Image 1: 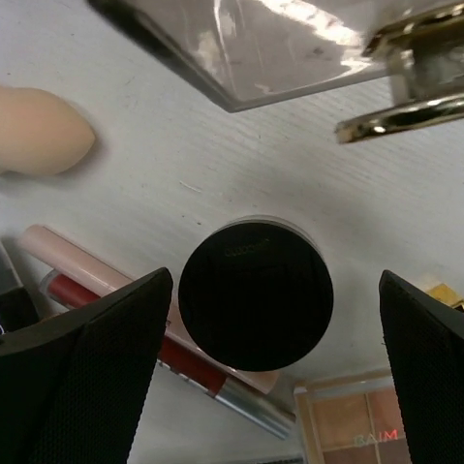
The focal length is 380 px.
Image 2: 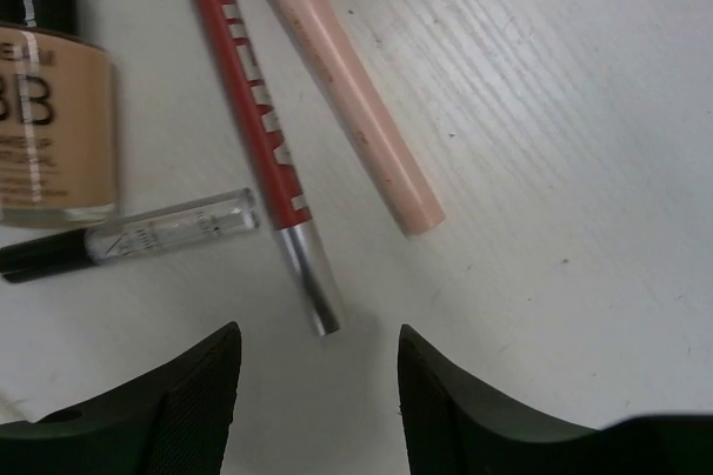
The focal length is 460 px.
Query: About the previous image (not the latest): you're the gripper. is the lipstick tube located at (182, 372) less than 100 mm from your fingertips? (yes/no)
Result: Yes
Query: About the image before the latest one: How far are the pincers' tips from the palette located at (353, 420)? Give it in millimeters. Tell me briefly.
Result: Distance is 87 mm.
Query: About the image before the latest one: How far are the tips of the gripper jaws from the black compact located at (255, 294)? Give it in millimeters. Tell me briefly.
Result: About 10 mm straight-line.
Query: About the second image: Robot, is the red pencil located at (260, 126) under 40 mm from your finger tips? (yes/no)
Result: No
